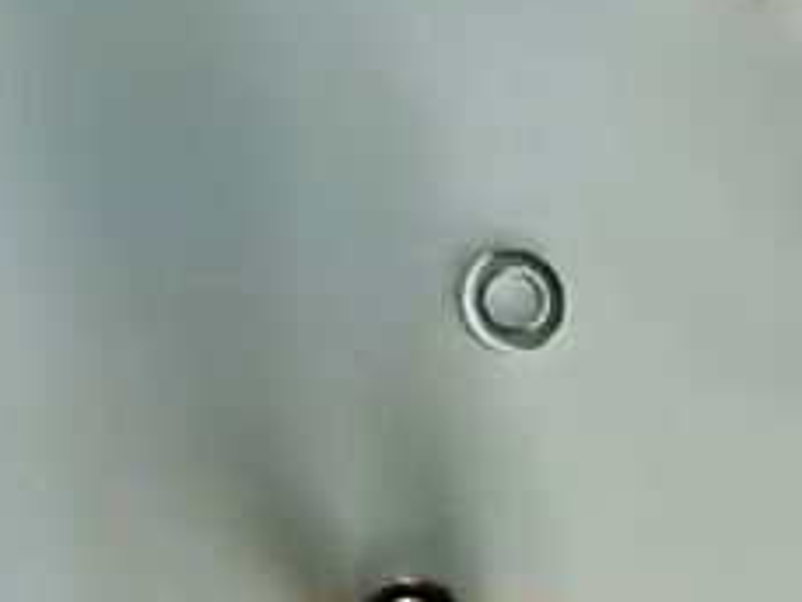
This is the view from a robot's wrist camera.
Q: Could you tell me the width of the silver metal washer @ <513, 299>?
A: 0.8 inches
